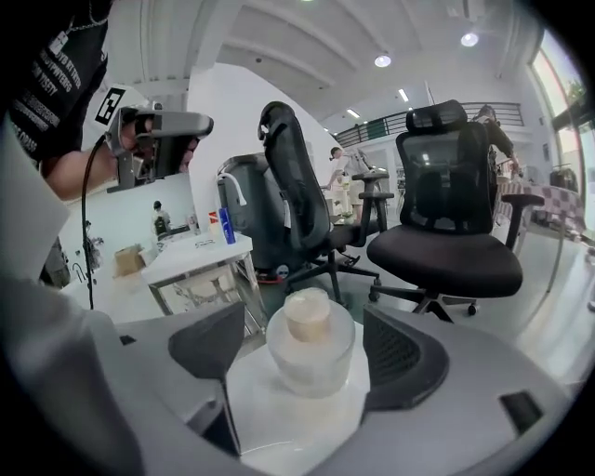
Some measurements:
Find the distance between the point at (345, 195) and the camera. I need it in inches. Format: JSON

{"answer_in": 124.7}

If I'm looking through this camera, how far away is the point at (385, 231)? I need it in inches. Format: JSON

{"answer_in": 22.2}

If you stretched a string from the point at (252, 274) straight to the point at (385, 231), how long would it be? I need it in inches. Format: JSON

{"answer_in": 26.1}

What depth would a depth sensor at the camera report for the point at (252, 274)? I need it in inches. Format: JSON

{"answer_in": 26.7}

